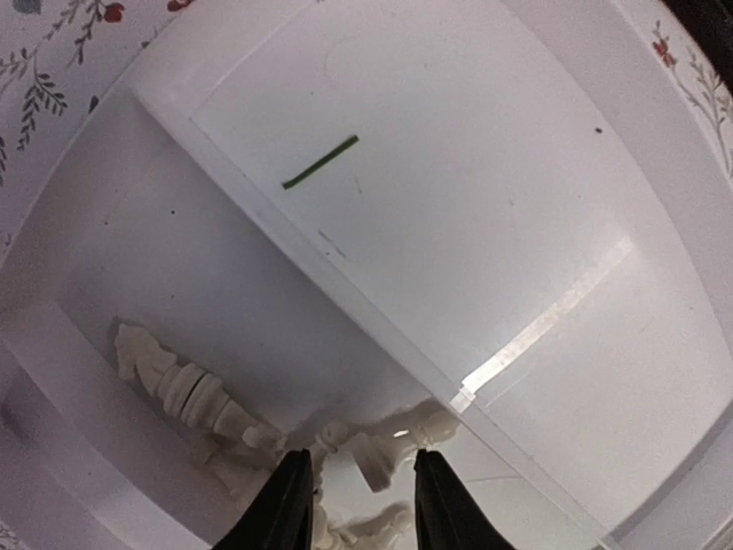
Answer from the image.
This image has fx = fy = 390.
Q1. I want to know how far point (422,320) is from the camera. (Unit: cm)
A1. about 11.4 centimeters

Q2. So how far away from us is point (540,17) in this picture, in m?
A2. about 0.103 meters

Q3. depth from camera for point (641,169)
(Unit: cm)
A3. about 11.1 centimeters

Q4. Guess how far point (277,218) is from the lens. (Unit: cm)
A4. about 10.9 centimeters

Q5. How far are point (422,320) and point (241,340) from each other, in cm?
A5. about 5.5 centimeters

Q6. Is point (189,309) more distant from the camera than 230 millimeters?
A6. no

